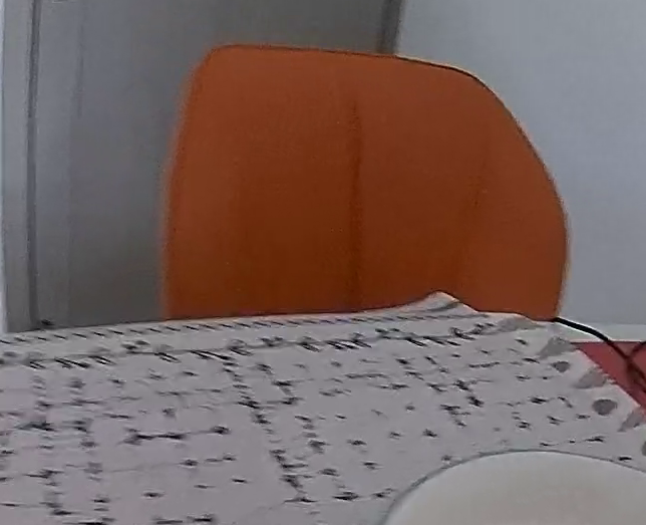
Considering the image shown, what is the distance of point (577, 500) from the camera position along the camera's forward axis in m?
0.316

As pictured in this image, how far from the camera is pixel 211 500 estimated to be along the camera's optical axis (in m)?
0.316

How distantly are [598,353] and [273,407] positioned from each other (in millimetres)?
261

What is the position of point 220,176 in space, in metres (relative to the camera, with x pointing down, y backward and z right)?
(-0.078, -0.656, -0.089)

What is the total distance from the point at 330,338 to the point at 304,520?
18.1 centimetres

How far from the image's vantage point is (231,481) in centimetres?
33.1

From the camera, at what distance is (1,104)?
1.453 metres

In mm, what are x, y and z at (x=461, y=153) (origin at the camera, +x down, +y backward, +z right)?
(-126, -826, 154)

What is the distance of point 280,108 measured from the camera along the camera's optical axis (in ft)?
2.372

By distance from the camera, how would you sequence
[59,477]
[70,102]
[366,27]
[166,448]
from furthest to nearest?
1. [366,27]
2. [70,102]
3. [166,448]
4. [59,477]

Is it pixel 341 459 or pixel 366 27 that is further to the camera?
pixel 366 27

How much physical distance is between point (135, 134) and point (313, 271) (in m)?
0.978

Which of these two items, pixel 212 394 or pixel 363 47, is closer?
pixel 212 394

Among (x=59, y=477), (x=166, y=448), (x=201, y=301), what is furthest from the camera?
(x=201, y=301)

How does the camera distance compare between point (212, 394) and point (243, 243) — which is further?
point (243, 243)

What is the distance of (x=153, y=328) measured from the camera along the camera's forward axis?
461mm

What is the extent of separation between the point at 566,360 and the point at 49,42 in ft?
4.321

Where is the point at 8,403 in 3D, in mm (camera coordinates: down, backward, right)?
(69, -365, -166)

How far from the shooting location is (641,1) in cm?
105.6

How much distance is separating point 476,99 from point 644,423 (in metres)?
0.504

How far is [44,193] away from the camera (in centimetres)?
156.1

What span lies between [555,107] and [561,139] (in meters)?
0.059

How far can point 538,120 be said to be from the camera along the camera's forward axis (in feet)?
4.270
